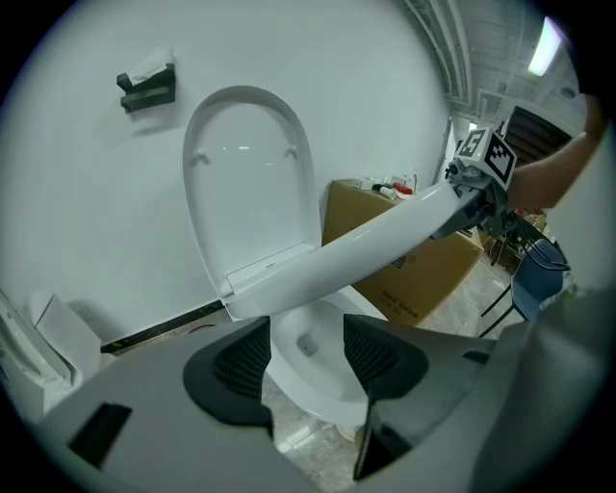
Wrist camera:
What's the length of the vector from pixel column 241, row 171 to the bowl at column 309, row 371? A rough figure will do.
708 millimeters.
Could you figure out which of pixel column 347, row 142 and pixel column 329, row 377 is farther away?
Pixel column 347, row 142.
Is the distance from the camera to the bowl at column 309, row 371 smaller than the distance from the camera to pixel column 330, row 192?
Yes.
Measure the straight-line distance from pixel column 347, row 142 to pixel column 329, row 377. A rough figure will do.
1170 millimeters.
